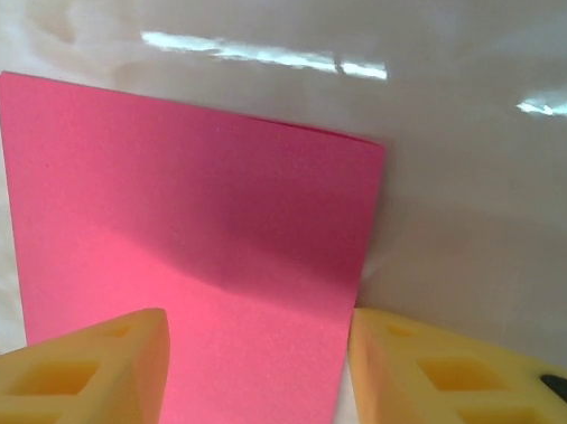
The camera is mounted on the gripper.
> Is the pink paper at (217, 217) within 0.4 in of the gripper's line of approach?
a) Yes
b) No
b
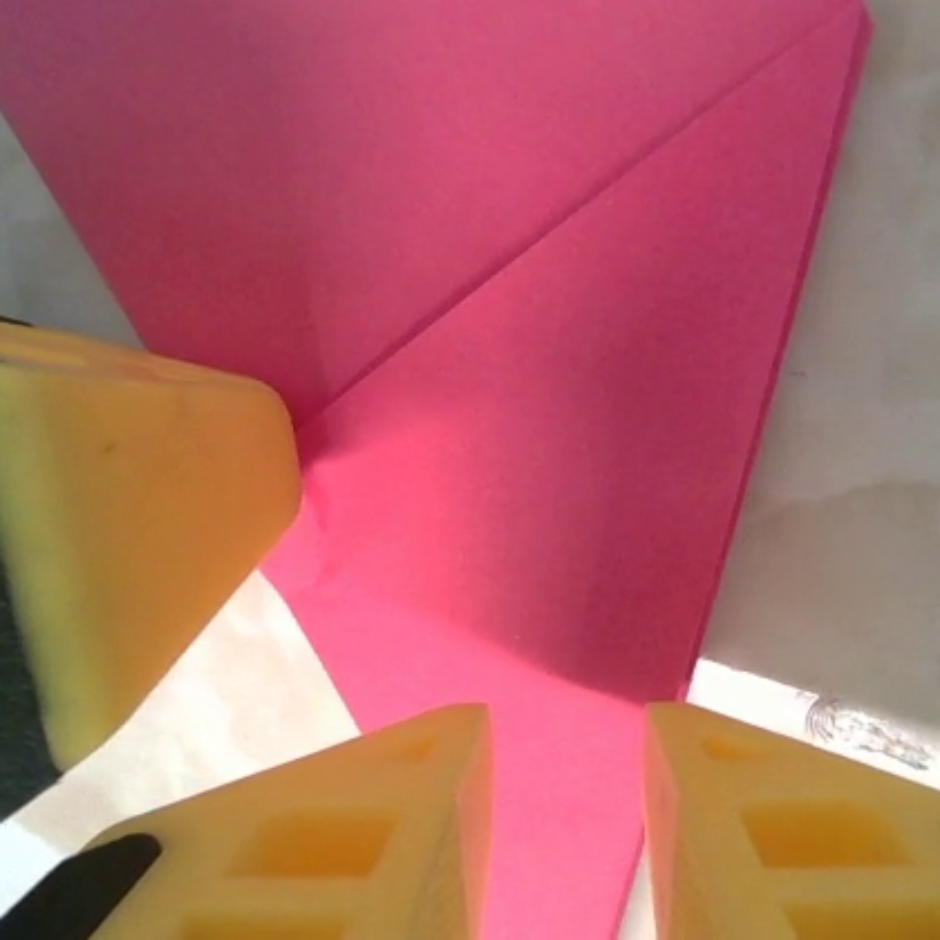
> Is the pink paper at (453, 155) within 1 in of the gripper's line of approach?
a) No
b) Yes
a
